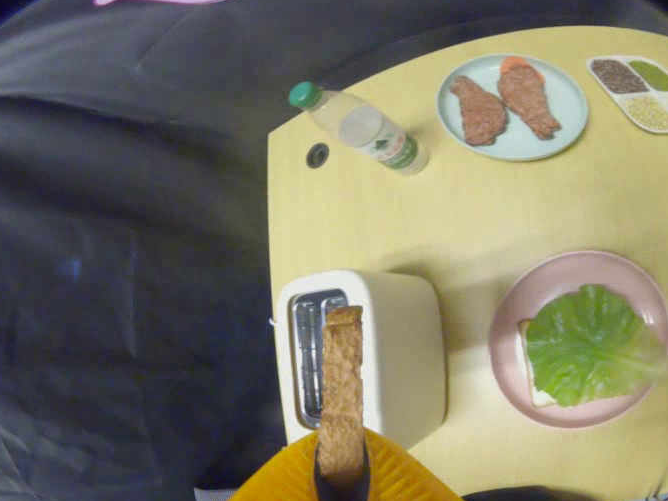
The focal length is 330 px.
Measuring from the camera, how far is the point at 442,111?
410mm

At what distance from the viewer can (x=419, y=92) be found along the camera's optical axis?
0.476m

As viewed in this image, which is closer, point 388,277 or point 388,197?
point 388,277

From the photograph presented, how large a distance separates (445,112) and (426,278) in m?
0.274

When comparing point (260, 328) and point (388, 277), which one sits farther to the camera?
point (260, 328)

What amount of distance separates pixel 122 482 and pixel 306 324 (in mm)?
693

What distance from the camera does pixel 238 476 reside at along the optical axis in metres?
0.655

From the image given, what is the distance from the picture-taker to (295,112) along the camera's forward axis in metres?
0.723

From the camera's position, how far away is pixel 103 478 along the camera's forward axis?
412mm

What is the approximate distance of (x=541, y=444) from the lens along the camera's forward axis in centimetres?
25.8

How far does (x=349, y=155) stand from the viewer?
1.800 ft

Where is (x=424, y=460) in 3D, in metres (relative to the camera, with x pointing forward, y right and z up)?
(0.349, 0.124, -0.325)

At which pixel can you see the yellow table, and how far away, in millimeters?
(598, 201), 284 millimeters

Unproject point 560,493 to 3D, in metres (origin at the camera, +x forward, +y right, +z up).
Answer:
(0.211, 0.278, -0.319)

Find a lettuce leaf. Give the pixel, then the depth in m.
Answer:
(590, 343), 0.242 m

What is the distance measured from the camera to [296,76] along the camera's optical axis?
0.615 metres

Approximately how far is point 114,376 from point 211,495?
1.513 feet

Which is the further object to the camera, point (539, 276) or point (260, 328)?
point (260, 328)

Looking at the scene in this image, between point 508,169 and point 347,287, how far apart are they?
0.902 ft
